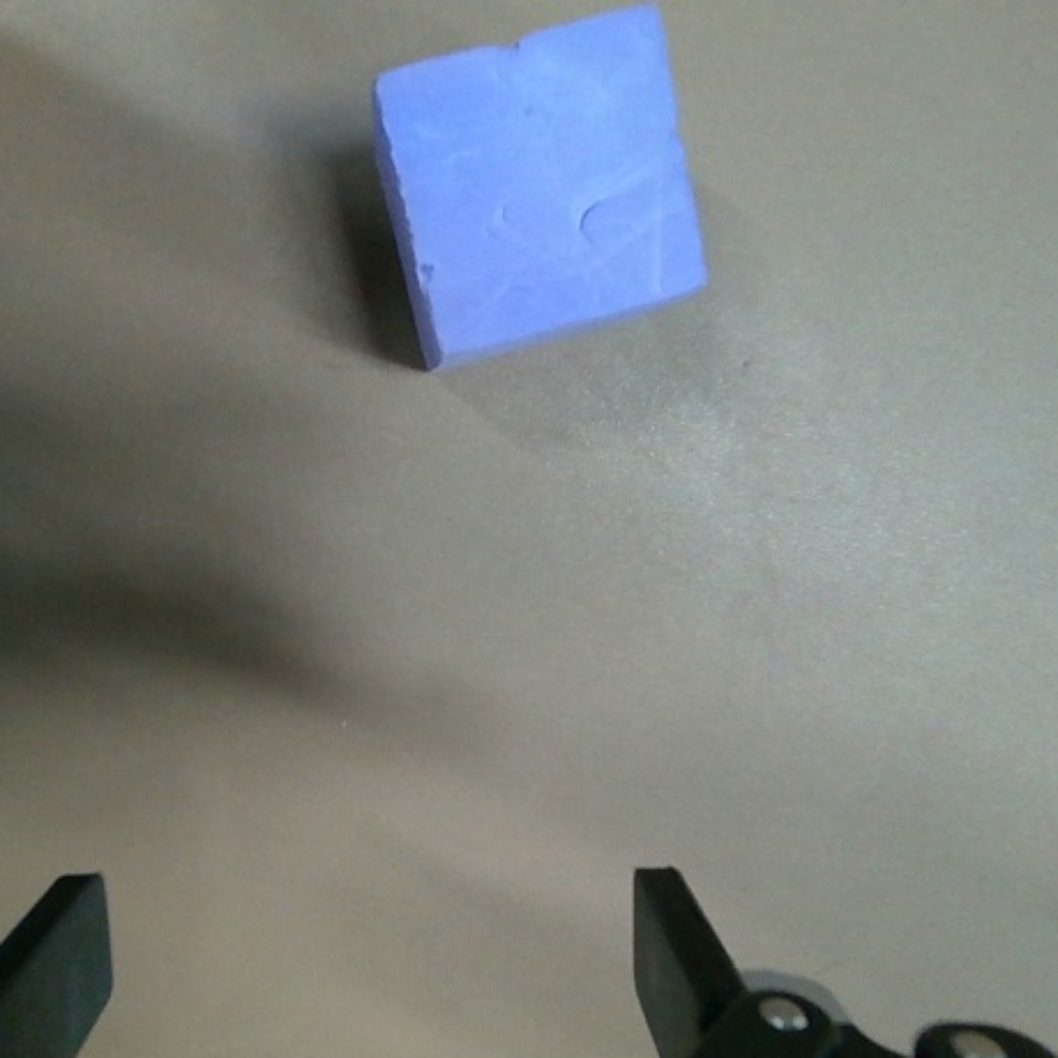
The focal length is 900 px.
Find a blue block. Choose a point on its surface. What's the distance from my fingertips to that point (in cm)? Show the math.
Where the fingertips would meet: pixel (372, 881), depth ~ 16.4 cm
Blue block: pixel (531, 160), depth ~ 18.5 cm
Ahead = object depth - fingertip depth = 18.5 - 16.4 = 2.1 cm
Right of the fingertips ~ 3.2 cm
Down from the fingertips ~ -14.2 cm
Total distance = sqrt(ahead**2 + right**2 + down**2) = sqrt(2.1**2 + 3.2**2 + (-14.2)**2) = 14.7 cm
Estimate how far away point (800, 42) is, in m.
0.237
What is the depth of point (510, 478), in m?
0.251
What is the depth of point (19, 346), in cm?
24.0
